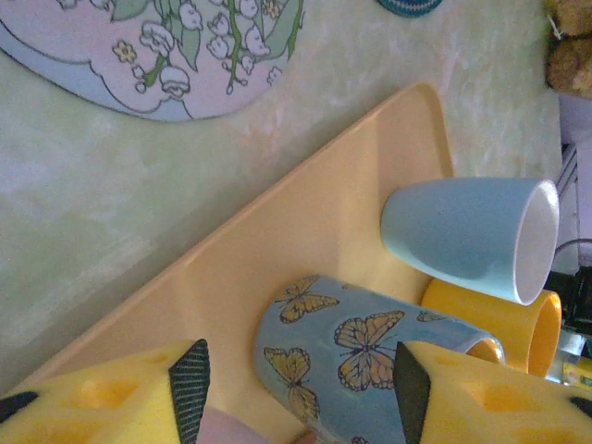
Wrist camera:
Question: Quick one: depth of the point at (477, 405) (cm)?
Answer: I'd say 6.2 centimeters.

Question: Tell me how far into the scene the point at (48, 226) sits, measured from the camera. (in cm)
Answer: Around 14.8 centimeters.

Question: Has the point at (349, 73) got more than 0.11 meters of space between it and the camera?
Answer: yep

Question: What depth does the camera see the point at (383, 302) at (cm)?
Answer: Maybe 19.3 centimeters.

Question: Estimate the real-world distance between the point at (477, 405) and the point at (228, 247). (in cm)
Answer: They're about 15.7 centimeters apart.

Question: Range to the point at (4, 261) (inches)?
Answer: Estimated at 5.5 inches.

